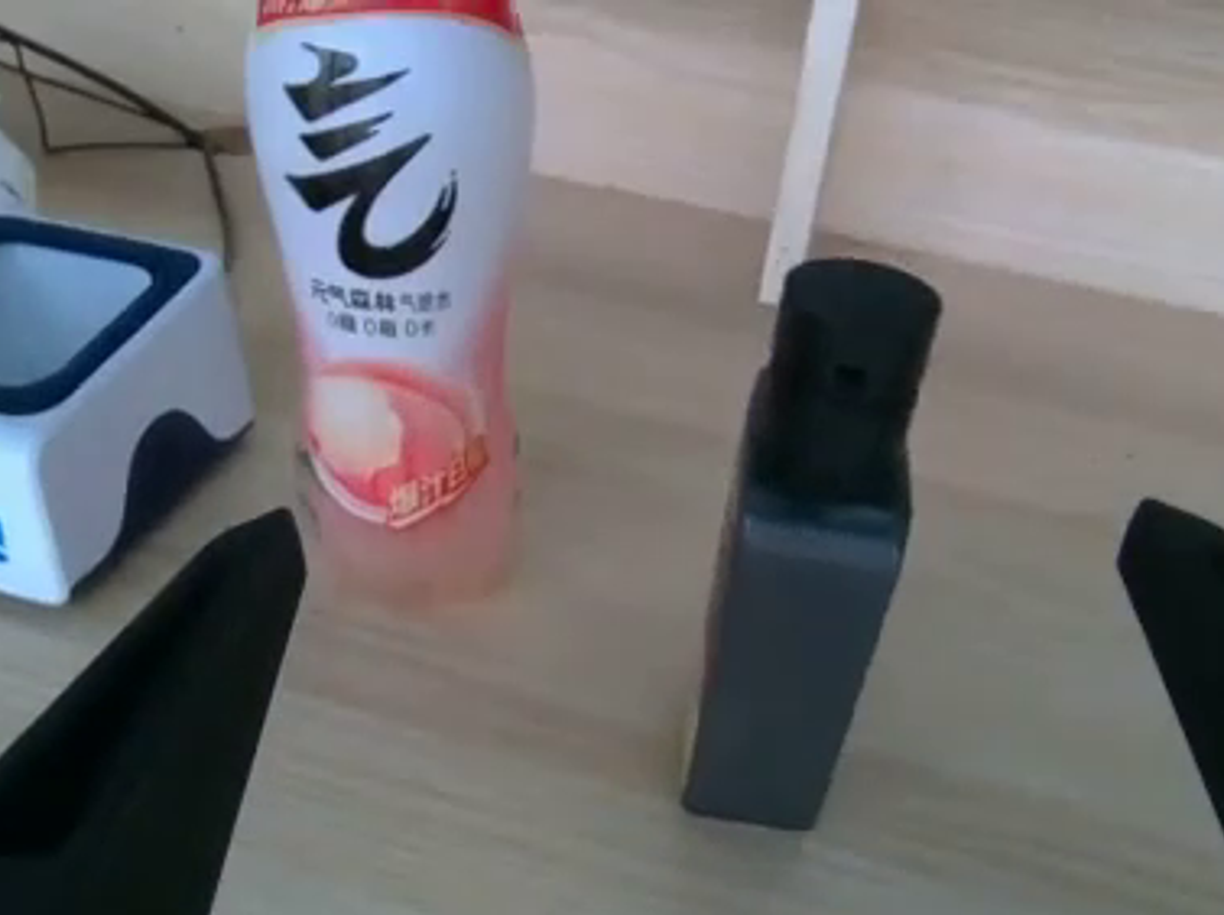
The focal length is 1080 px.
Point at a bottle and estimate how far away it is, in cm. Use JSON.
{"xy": [823, 485], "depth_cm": 21.3}
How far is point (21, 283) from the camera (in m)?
0.343
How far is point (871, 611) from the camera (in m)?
0.215
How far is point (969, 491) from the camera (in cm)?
41.4
